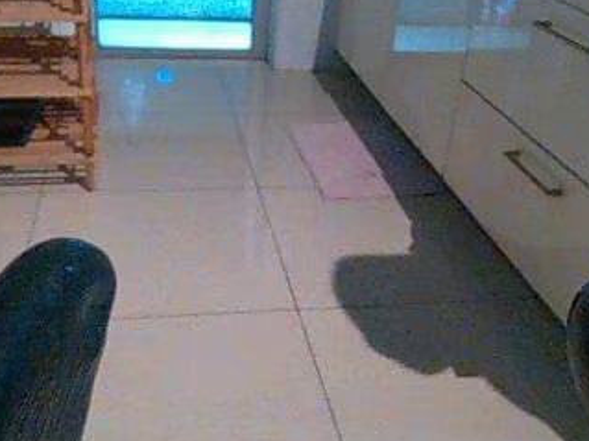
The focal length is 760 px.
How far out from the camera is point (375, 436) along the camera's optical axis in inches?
43.50

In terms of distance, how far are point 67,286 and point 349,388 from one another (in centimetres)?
113.4

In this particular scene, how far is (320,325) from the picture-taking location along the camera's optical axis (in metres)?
1.32

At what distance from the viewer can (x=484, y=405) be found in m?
1.18

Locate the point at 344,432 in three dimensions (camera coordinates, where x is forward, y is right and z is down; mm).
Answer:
(1104, 74, 312)

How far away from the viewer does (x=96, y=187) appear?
1.70 m

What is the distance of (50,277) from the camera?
92 mm

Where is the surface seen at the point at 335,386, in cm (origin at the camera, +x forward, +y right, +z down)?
(119.2, 6.5, 26.3)

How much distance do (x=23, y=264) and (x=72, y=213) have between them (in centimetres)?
155.6

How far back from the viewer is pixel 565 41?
1.22 m

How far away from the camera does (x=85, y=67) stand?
5.166 feet

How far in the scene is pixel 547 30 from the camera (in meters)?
1.26

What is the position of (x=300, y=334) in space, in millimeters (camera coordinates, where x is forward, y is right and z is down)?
(1299, 10, 197)

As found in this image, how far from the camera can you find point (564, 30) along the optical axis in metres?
1.23
